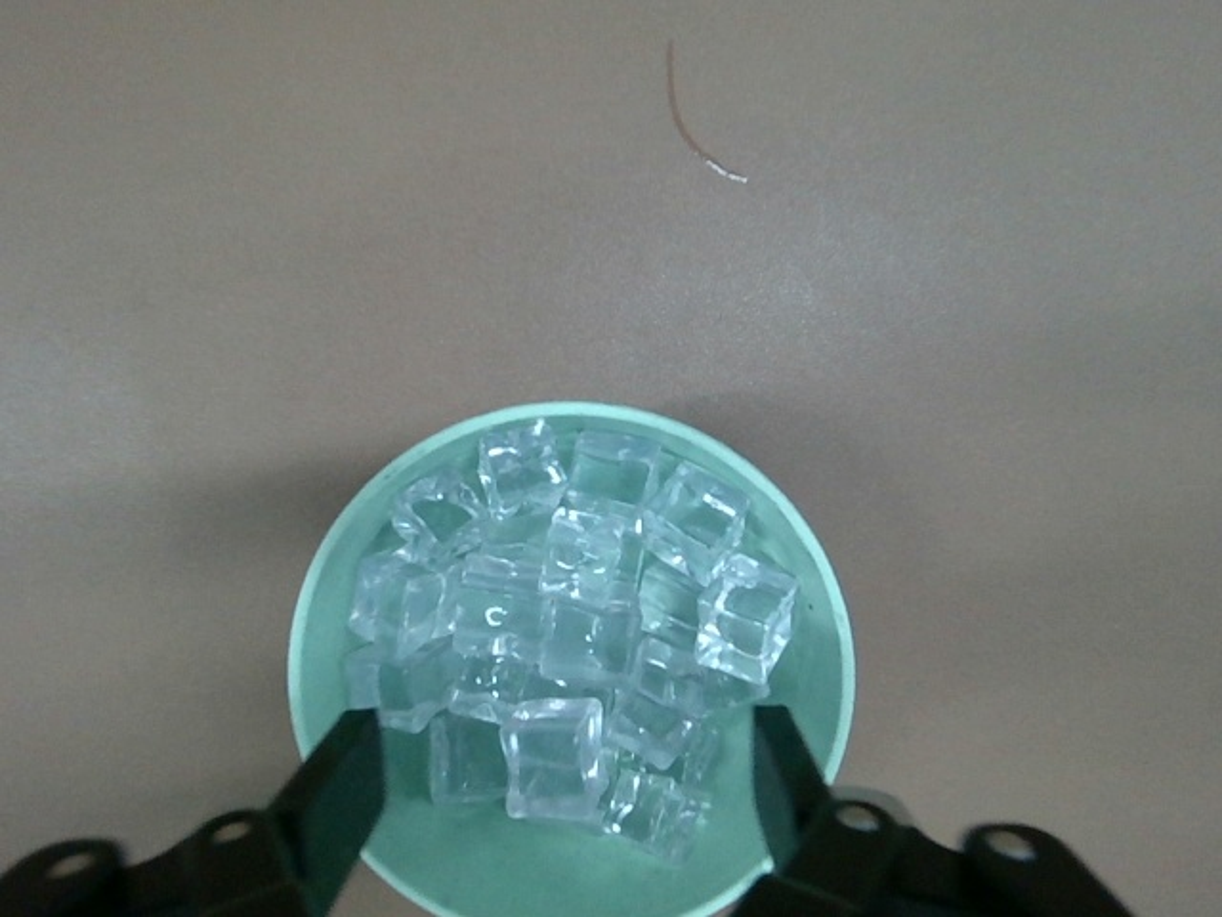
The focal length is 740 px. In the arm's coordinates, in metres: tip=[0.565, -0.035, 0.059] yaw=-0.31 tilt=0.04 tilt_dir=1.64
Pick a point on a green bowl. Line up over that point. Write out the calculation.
Green bowl: at (327, 614)
Going straight down, the gripper lands at: (574, 683)
Offset right in the image ≈ -0.059 m
Offset up in the image ≈ 0.022 m
Image right, in the arm's axes = (cos(yaw), sin(yaw)) = (cos(-0.31), sin(-0.31)) = (0.952, -0.305)
Image up, in the arm's axes = (-sin(yaw), cos(yaw)) = (0.305, 0.952)
Move = offset right × image right + offset up × image up = -0.059 × (0.952, -0.305) + 0.022 × (0.305, 0.952) = (-0.049, 0.039) m
Goal = tip + move = (0.565, -0.035) + (-0.049, 0.039) = (0.516, 0.004) m
Length of the move = √((-0.049)² + 0.039²) = 0.063 m
Already lined up (within 0.02 m)? 0.063 ≥ 0.02, so no
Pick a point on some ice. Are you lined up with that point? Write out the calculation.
Ice: at (573, 640)
Going straight down, the gripper lands at: (574, 683)
Offset right in the image ≈ 0.000 m
Offset up in the image ≈ 0.012 m
Image right, in the arm's axes = (cos(yaw), sin(yaw)) = (cos(-0.31), sin(-0.31)) = (0.952, -0.305)
Image up, in the arm's axes = (-sin(yaw), cos(yaw)) = (0.305, 0.952)
Move = offset right × image right + offset up × image up = 0.000 × (0.952, -0.305) + 0.012 × (0.305, 0.952) = (0.004, 0.011) m
Goal = tip + move = (0.565, -0.035) + (0.004, 0.011) = (0.569, -0.024) m
Length of the move = √(0.004² + 0.011²) = 0.012 m
Lined up (within 0.02 m)? 0.012 < 0.02, so yes
